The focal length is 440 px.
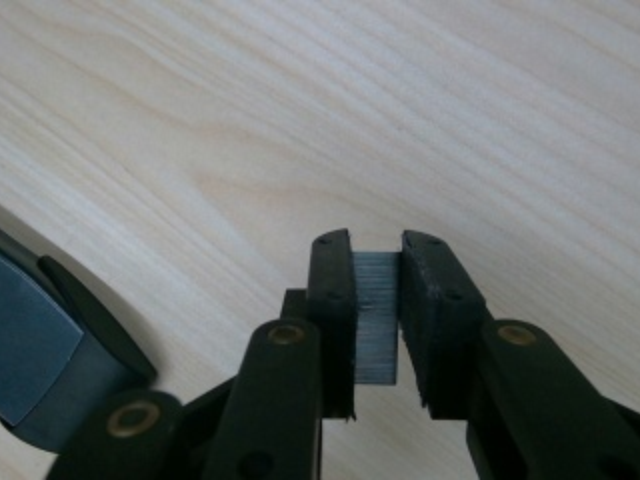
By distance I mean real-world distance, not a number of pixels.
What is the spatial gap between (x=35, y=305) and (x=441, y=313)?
0.476 ft

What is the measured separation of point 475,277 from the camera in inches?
5.90

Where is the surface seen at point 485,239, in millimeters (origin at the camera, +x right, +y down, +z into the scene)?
(58, 0, 150)

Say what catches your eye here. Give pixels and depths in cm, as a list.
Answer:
- stapler (5, 329): 15.6 cm

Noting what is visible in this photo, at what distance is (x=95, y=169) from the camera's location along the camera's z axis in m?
0.172

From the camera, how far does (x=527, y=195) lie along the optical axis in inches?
5.83

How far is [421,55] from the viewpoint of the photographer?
154mm

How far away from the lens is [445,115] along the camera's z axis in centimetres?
15.2

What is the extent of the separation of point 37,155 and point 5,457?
120 millimetres

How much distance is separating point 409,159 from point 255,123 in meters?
0.058

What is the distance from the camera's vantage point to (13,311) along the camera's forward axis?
156mm

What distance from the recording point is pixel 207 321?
0.164 m

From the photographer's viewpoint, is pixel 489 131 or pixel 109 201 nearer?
pixel 489 131

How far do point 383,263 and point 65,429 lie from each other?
0.130 m

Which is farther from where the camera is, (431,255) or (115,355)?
(115,355)

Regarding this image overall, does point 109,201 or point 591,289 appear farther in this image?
point 109,201

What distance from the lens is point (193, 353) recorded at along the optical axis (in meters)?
0.164

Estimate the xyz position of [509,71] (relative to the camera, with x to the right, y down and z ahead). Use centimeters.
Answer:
(6.7, -5.9, 15.0)
